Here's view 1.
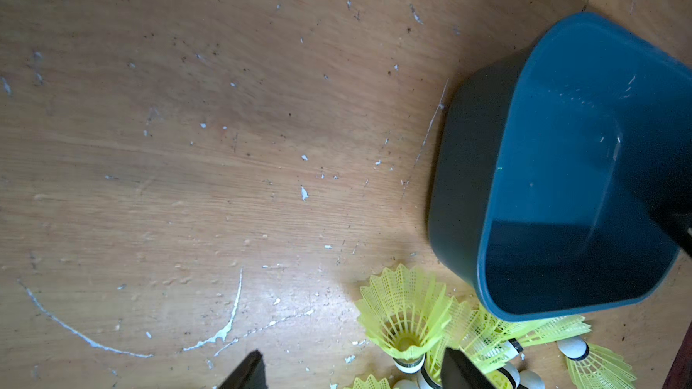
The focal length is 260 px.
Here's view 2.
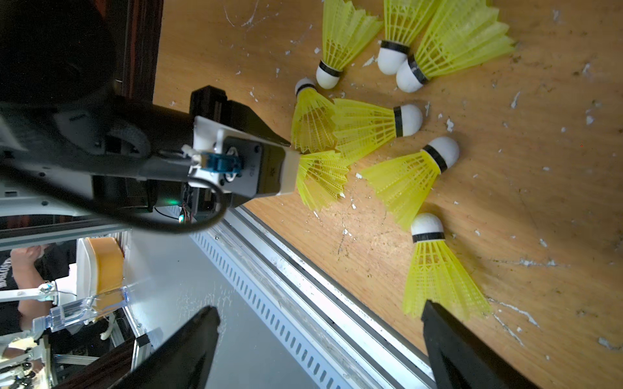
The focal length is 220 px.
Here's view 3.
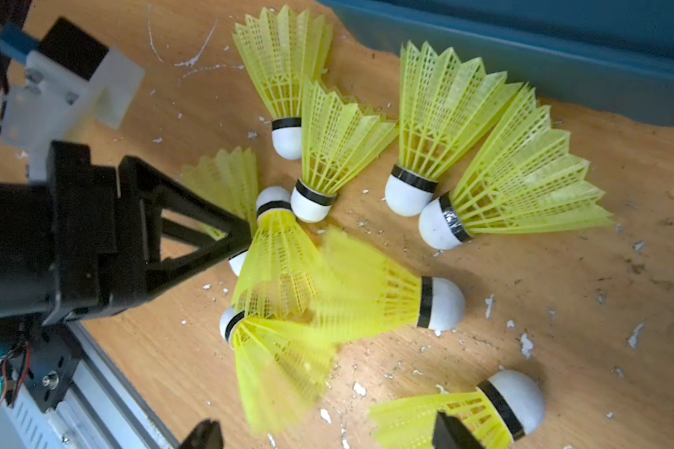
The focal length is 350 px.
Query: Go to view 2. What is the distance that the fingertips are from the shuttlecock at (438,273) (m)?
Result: Roughly 0.132 meters.
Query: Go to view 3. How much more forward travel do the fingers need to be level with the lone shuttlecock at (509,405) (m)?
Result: Roughly 0.050 meters.
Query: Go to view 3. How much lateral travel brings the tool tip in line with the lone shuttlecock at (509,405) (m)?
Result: About 0.088 meters to the right.
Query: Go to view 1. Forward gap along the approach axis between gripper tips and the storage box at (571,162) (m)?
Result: Looks like 0.178 meters.
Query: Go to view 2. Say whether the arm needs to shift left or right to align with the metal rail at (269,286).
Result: I'd say left.
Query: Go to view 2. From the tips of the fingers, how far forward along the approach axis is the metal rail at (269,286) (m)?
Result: Roughly 0.170 meters.
